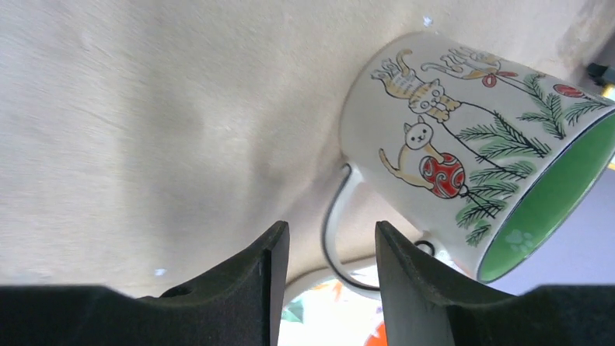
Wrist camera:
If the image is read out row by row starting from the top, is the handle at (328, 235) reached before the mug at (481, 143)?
No
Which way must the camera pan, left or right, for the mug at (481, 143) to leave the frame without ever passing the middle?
Left
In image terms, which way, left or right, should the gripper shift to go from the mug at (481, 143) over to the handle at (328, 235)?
Left
